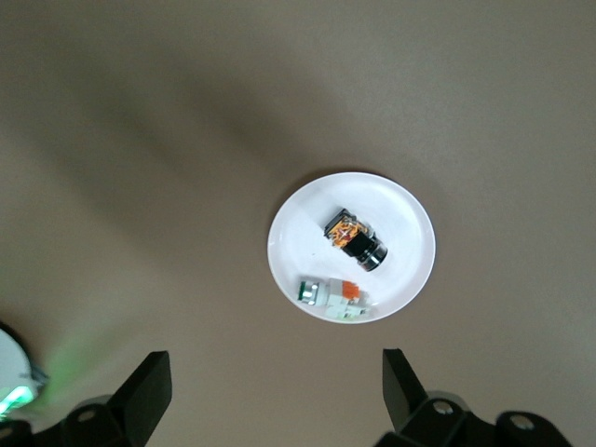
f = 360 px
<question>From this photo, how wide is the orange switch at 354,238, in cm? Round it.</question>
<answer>The physical width of the orange switch at 354,238 comes out to 4 centimetres.</answer>
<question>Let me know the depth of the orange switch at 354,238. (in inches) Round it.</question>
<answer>Seen from the camera, the orange switch at 354,238 lies at a depth of 15 inches.</answer>
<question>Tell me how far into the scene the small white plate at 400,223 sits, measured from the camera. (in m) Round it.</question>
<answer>From where the picture was taken, the small white plate at 400,223 is about 0.40 metres away.</answer>
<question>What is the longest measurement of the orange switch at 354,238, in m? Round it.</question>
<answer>Lengthwise, the orange switch at 354,238 comes in at around 0.07 metres.</answer>
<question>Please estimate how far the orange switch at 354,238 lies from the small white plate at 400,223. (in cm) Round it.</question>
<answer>The estimated distance from the small white plate at 400,223 to the orange switch at 354,238 is 6 centimetres.</answer>
